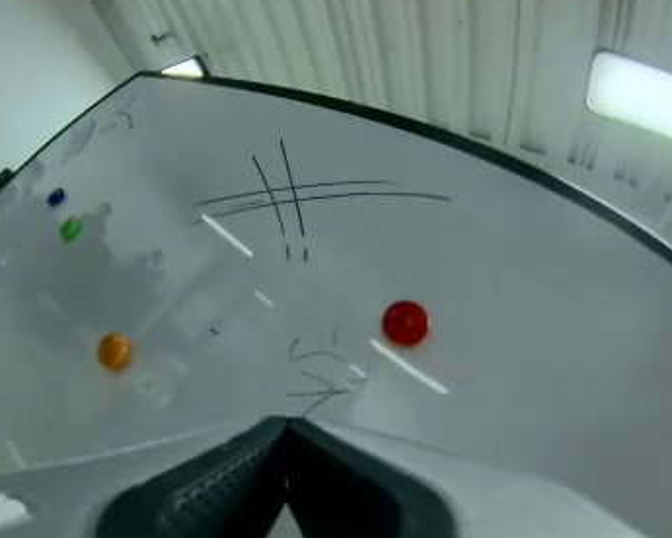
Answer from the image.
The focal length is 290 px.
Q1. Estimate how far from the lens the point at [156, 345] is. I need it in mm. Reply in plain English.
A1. Estimated at 194 mm.

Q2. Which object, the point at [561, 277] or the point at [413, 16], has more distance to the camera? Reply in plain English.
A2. The point at [413, 16], it's more distant.

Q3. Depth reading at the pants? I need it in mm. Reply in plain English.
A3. I can't see the pants here.

